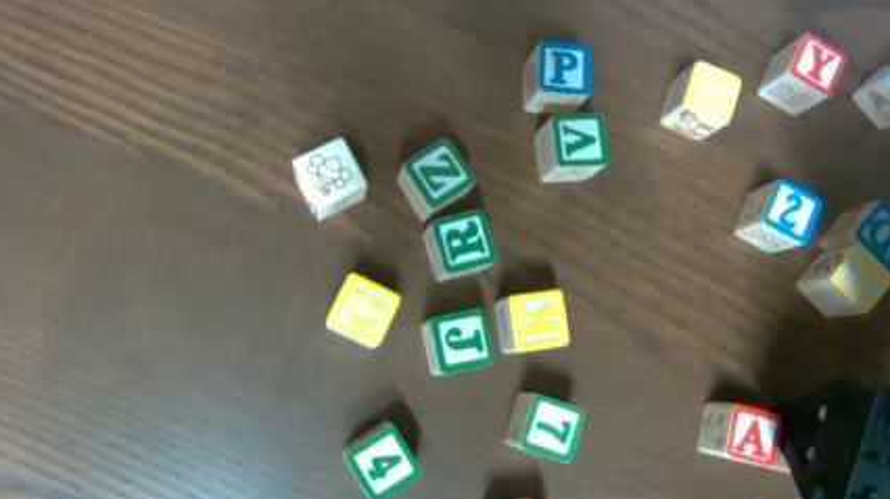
Query: If you removed whichever of the block at pixel <696, 107> or the yellow cube at pixel <366, 303> is further right in the image, which would remain?
Result: The yellow cube
Query: In the camera's image, would moving the block at pixel <696, 107> straight to the left head it toward the yellow cube at pixel <366, 303>?
Result: Yes
Query: If the robot must leave behind whichever item appears nearer the top of the photo, which of the block at pixel <696, 107> or the yellow cube at pixel <366, 303> does it take?
Result: The yellow cube
